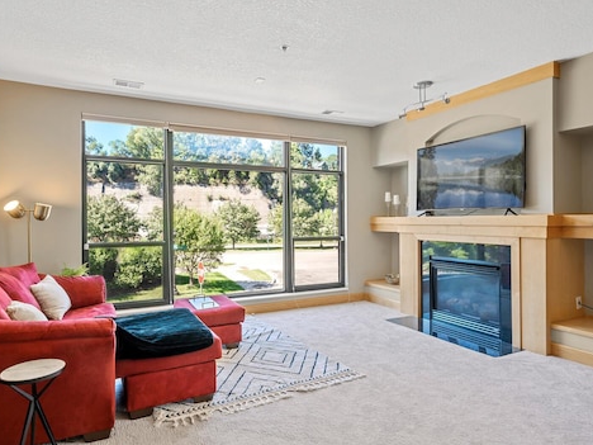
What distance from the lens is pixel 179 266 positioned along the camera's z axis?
17.1 feet

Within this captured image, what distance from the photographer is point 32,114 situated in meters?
4.38

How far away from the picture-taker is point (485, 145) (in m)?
4.61

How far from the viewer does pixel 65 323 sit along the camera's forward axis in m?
2.29

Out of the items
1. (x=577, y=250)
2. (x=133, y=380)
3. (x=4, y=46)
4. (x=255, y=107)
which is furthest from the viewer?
(x=255, y=107)

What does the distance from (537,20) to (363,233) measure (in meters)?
3.83

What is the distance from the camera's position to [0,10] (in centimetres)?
286

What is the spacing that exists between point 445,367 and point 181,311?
2.34 meters

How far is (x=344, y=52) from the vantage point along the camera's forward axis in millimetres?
3666

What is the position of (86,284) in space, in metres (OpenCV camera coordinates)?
(-2.06, 0.61, 4.00)

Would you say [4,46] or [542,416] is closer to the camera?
[542,416]

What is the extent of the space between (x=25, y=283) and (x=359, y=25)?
3396 mm

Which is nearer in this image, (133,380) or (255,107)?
(133,380)

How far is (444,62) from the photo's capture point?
392 cm

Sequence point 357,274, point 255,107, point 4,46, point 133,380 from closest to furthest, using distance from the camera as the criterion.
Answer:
1. point 133,380
2. point 4,46
3. point 255,107
4. point 357,274

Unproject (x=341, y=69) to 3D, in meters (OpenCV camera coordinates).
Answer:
(0.44, -1.49, 4.07)

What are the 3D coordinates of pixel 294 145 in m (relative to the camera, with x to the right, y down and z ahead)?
(-0.03, -1.12, 6.05)

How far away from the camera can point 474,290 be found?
4667mm

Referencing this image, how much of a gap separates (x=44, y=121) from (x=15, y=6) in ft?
6.07

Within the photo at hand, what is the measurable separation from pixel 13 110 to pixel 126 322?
108 inches

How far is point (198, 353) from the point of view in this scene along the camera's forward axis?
2.88 metres

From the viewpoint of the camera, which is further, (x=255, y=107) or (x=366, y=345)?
(x=255, y=107)

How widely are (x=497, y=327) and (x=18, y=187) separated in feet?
17.3
